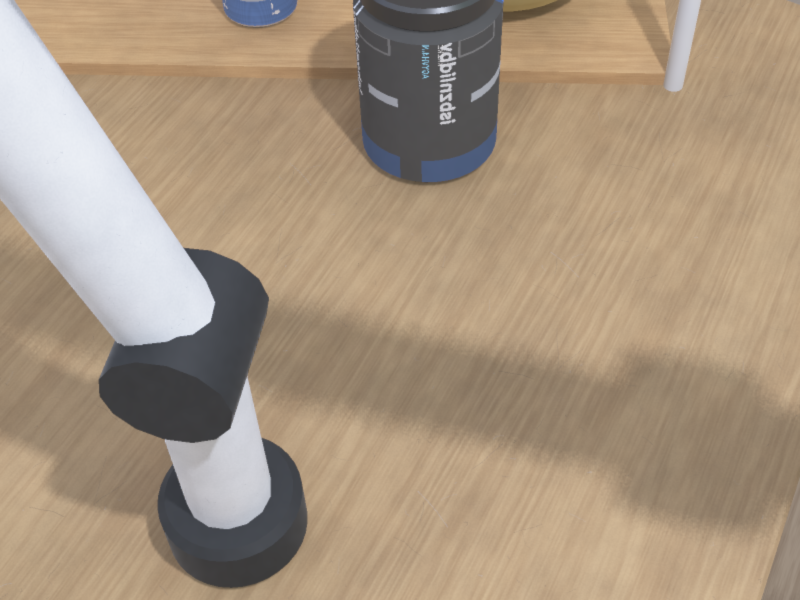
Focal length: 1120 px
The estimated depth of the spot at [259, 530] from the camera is 0.51 m.
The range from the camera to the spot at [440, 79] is 0.63 m.
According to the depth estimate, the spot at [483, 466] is 0.57 m from the camera.
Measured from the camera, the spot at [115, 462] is 0.58 m away.
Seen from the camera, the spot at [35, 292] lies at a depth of 0.65 m.
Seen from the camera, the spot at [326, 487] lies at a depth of 0.57 m.
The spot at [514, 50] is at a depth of 0.77 m.
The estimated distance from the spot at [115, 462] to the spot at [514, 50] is 0.39 m.
